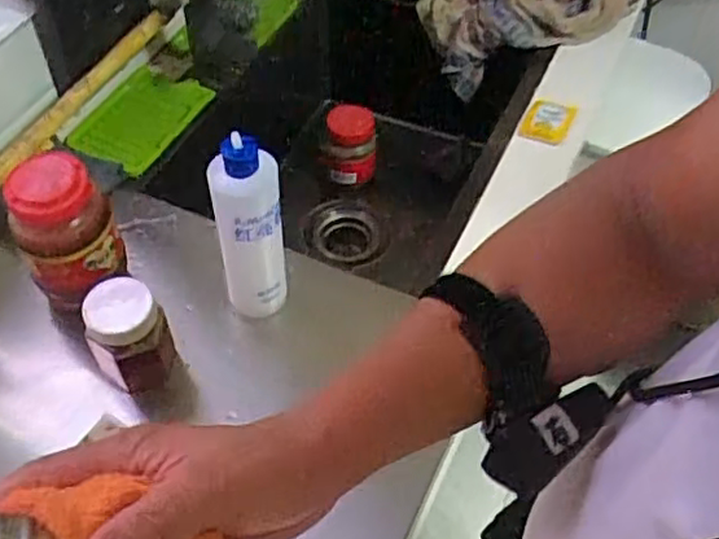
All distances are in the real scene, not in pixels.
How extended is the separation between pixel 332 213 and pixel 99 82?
1.324 feet

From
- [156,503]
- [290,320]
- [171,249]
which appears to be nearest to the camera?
[156,503]

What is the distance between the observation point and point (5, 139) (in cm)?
84.2

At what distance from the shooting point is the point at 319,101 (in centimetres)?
117.0

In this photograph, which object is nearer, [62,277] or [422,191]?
[62,277]

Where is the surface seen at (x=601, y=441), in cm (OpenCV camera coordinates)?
(12.4, 8.9, 39.4)

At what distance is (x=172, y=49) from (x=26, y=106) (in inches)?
8.71

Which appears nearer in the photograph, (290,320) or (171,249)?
(290,320)

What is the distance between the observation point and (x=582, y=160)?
1.04m

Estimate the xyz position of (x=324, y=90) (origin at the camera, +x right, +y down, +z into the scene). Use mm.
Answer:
(-55, -269, 1138)

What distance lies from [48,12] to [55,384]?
49.7cm

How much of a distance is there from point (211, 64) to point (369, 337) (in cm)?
46.3

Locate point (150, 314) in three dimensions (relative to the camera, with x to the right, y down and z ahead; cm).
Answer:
(-18.8, 4.0, 66.1)

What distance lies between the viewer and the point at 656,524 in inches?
12.40

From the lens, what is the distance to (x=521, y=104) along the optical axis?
1144mm

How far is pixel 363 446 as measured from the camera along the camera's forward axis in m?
0.36

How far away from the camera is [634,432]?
36.4 cm

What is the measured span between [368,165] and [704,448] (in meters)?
0.91

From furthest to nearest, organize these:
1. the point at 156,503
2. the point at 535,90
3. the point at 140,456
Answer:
the point at 535,90, the point at 140,456, the point at 156,503

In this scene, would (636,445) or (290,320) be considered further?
(290,320)

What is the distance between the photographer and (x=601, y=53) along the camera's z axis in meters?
1.19

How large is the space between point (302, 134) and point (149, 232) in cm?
36.0

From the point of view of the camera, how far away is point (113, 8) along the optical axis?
901 mm
